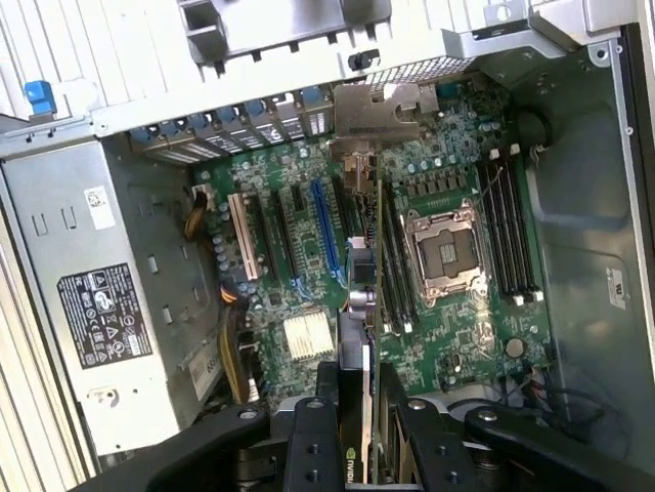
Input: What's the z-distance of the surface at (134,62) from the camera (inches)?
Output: ~16.0 in.
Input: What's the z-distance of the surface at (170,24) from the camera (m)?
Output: ~0.399 m.
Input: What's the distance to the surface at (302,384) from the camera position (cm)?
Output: ~42.6 cm.
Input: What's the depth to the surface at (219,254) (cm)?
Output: ~40.4 cm.
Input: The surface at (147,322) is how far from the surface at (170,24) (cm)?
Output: ~30.5 cm.
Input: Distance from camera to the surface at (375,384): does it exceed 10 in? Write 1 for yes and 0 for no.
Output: 0
